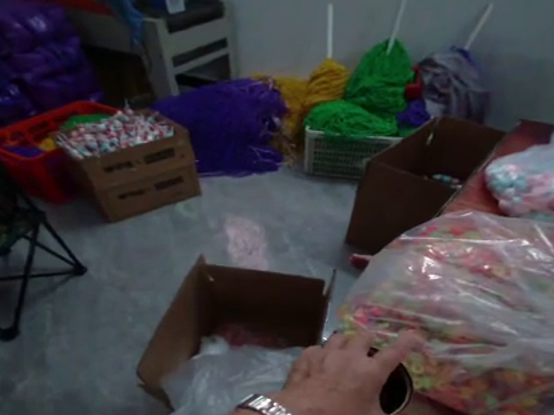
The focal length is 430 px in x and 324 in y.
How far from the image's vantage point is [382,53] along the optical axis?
181.8cm

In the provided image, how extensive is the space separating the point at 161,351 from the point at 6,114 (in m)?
1.543

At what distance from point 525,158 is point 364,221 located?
0.659 m

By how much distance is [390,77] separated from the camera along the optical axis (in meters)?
1.808

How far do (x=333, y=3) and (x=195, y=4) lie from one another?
61.4cm

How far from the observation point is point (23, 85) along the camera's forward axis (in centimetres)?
183.2

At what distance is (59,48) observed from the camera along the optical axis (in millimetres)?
1916

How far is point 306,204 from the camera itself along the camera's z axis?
1.824 m

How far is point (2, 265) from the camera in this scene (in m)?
1.441

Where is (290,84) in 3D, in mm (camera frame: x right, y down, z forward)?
(61, -777, 2237)

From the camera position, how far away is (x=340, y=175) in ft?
6.380

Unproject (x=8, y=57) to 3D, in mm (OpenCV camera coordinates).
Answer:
(-1041, -758, 1755)

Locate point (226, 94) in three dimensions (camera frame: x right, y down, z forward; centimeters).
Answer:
(-23.1, -65.4, 202.5)

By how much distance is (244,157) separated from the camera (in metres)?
1.959

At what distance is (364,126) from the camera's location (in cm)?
171.6
